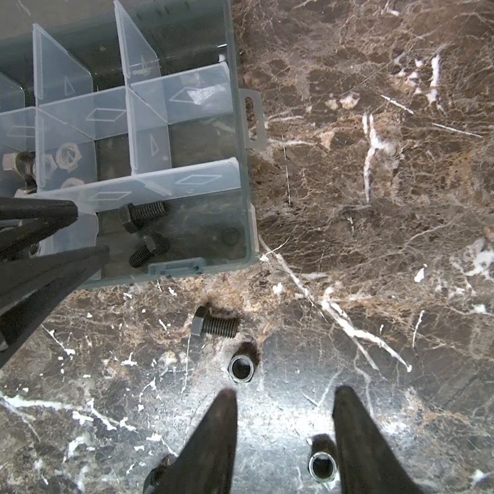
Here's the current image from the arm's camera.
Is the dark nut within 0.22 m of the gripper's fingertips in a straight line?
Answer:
Yes
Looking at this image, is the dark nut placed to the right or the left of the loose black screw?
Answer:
Right
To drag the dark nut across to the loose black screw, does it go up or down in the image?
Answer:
Up
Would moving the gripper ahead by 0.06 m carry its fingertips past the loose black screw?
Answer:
No
